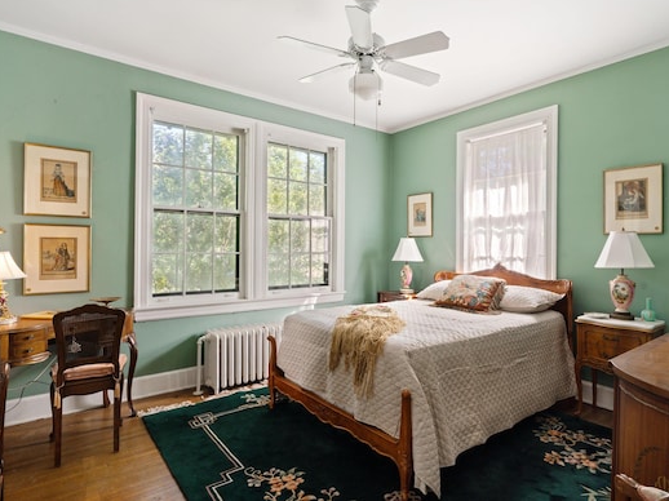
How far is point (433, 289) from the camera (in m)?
3.967
